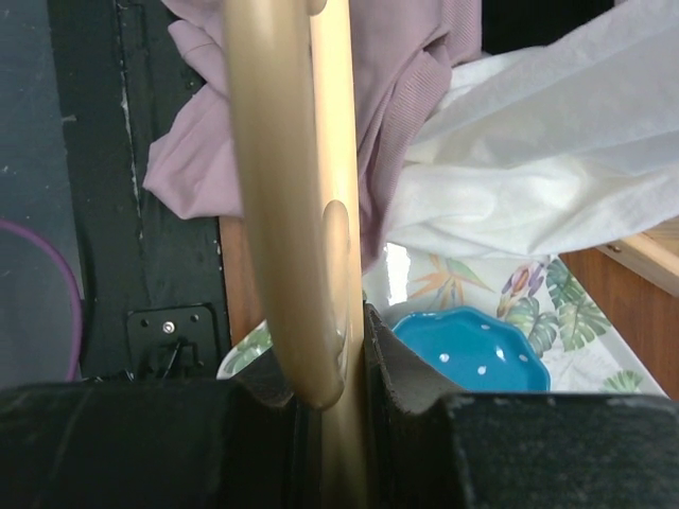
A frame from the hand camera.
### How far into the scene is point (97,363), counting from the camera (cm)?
~34.4cm.

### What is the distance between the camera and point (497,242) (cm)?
~32.3cm.

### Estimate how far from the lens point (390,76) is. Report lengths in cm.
~25.5cm.

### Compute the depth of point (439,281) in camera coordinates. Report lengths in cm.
~37.2cm.

